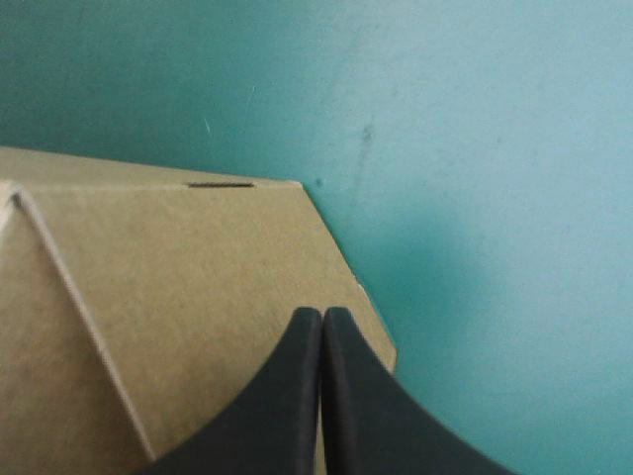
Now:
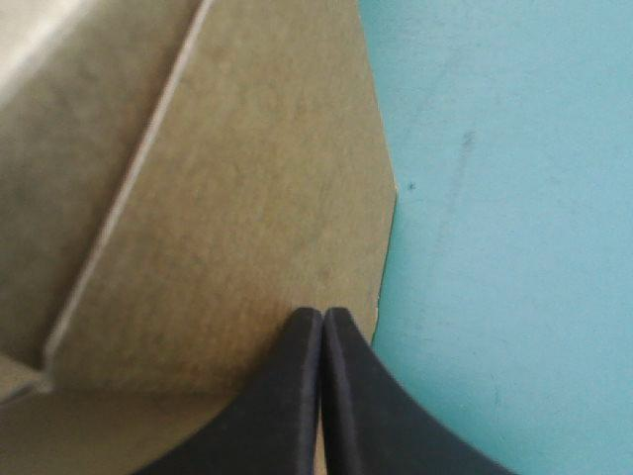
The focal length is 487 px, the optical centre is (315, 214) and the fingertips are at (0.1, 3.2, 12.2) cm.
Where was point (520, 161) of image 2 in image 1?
[414, 155]
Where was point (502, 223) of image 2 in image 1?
[398, 215]
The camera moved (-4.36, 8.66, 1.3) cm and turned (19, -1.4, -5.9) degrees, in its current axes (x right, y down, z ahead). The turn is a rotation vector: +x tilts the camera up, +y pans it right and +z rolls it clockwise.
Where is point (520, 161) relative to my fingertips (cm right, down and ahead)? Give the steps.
In image 1: (414, 155)
Lens distortion: small
With the camera's turn undone = (414, 155) rotated by (-19, 1.4, 5.9) degrees = (426, 330)
Shift in y = 330 - 161 = 169 px
Pixels from centre = 330 - 214 = 116 px
Depth = (focal length * move down - pixels from centre * move ahead) / shift = (487 * 8.66 - 116 * 1.3) / 169 = (4217.42 - 150.8) / 169 = 4066.62 / 169 = 24.1 cm
Right of the camera = (x - centre x) * depth / focal length = (520 - 315) * 24.1 / 487 = 10.1 cm
Down from the camera = (y - centre y) * depth / focal length = (161 - 214) * 24.1 / 487 = -2.6 cm
Offset = (right, down, depth) - fingertips = (10.1, -2.6, 24.1) - (0.1, 3.2, 12.2) = (10.0, -5.8, 11.9) cm
Between the fingers? no
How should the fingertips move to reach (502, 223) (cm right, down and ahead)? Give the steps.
In image 1: (398, 215)
Lens distortion: small
With the camera's turn undone = (398, 215) rotated by (-19, 1.4, 5.9) degrees = (407, 393)
Shift in y = 393 - 223 = 170 px
Pixels from centre = 393 - 214 = 179 px
Depth = (focal length * move down - pixels from centre * move ahead) / shift = (487 * 8.66 - 179 * 1.3) / 170 = (4217.42 - 232.7) / 170 = 3984.72 / 170 = 23.4 cm
Right of the camera = (x - centre x) * depth / focal length = (502 - 315) * 23.4 / 487 = 9.0 cm
Down from the camera = (y - centre y) * depth / focal length = (223 - 214) * 23.4 / 487 = 0.4 cm
Offset = (right, down, depth) - fingertips = (9.0, 0.4, 23.4) - (0.1, 3.2, 12.2) = (8.9, -2.8, 11.2) cm
Between the fingers? no
